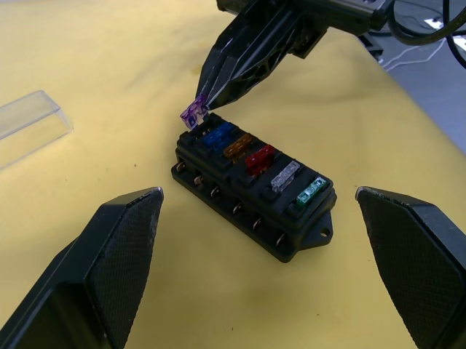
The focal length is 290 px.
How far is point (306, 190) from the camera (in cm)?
14.8
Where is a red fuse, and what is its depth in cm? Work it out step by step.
Pixel: (259, 161)
Edge pixels: (246, 170), (274, 152)
Apparent span = sqrt((274 - 246)**2 + (170 - 152)**2) = 33 px
Physical span ~ 1.9 cm
Distance = focal length * physical span / apparent span = 290 * 1.9 / 33 = 16.7 cm
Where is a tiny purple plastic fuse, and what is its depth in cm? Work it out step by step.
Pixel: (196, 110)
Edge pixels: (185, 124), (206, 101)
Apparent span = sqrt((206 - 185)**2 + (124 - 101)**2) = 31 px
Physical span ~ 1.9 cm
Distance = focal length * physical span / apparent span = 290 * 1.9 / 31 = 17.8 cm
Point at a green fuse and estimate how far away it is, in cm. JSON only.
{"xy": [316, 185], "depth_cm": 15.0}
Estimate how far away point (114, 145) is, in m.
0.20
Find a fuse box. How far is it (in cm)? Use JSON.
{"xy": [275, 199], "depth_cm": 15.0}
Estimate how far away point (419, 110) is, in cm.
23.8
